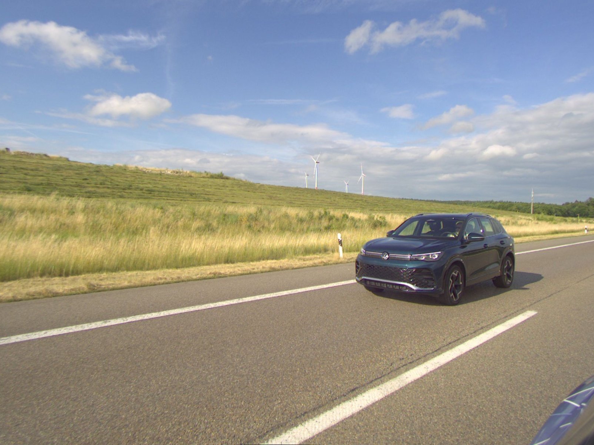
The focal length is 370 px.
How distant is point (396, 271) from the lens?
6759mm

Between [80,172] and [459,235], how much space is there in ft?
179

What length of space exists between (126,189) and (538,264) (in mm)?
40673

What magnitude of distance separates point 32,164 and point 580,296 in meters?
61.2

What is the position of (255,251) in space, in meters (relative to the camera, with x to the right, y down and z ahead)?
(-1.71, 1.16, 14.98)

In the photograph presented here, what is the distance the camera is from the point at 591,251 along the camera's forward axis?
1809 cm

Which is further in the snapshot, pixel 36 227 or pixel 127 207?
pixel 127 207

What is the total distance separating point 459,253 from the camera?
6779 millimetres

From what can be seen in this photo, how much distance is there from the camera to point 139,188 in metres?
43.2

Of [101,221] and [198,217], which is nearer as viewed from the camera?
[101,221]

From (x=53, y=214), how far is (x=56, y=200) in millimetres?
6087

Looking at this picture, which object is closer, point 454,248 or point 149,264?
point 454,248

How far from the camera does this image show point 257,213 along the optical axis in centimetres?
3605

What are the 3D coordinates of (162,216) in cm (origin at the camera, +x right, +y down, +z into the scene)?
(-965, -43, 2588)

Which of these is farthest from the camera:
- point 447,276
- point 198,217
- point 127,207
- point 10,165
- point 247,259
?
point 10,165

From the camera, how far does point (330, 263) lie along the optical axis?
12.9 metres

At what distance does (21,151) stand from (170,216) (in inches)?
2099

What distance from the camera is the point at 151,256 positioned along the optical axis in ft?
40.9

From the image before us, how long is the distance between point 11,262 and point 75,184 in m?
33.3

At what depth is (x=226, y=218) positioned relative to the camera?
31.6m

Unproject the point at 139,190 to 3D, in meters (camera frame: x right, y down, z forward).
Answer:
(-18.80, -3.69, 42.97)

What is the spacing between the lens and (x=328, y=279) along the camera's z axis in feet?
30.7

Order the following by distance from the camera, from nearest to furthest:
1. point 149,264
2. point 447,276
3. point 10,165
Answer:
point 447,276, point 149,264, point 10,165
